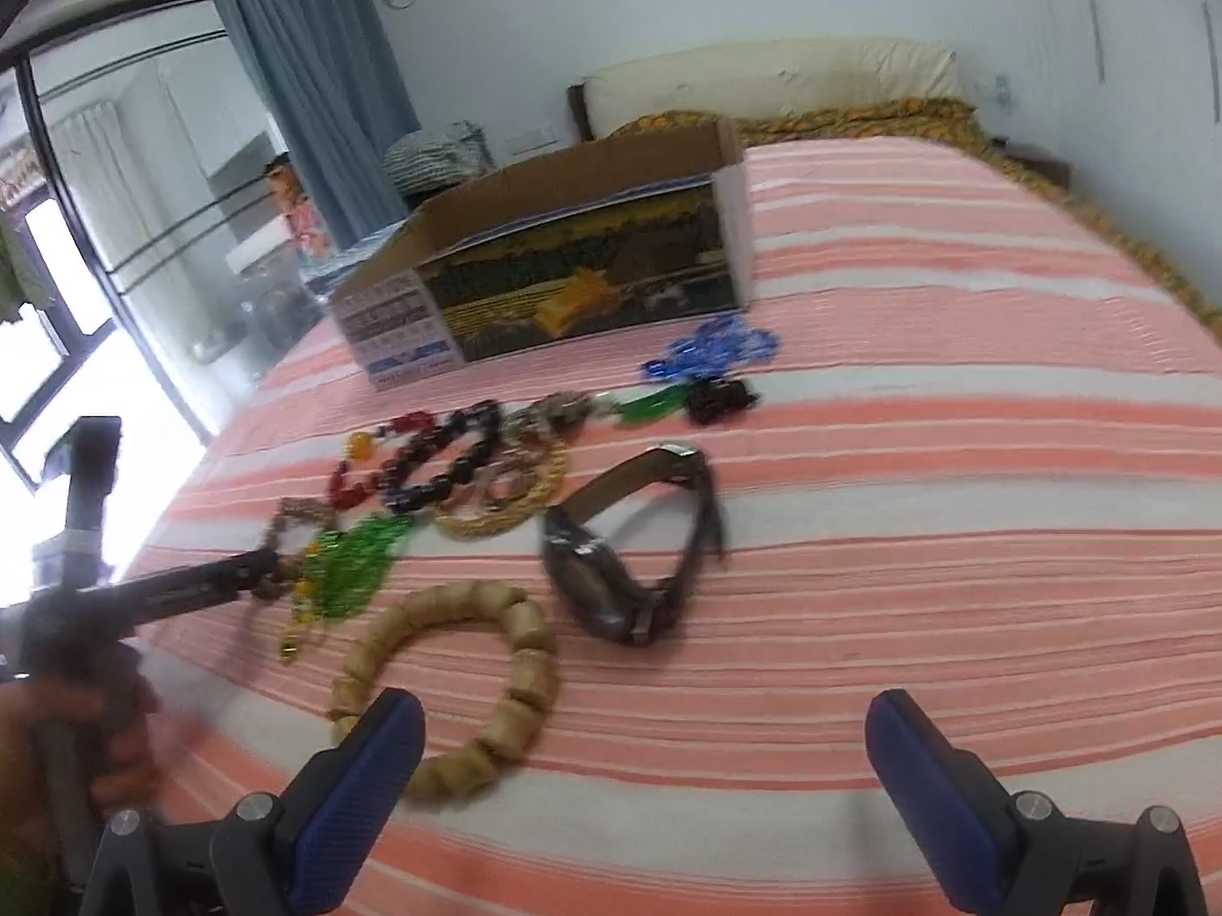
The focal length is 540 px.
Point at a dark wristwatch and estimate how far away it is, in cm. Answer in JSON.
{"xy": [611, 604], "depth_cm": 15.5}
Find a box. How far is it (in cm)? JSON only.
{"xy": [601, 236], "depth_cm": 26.3}
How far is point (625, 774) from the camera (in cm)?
14.0
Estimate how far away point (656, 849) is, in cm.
12.3
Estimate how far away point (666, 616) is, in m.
0.159
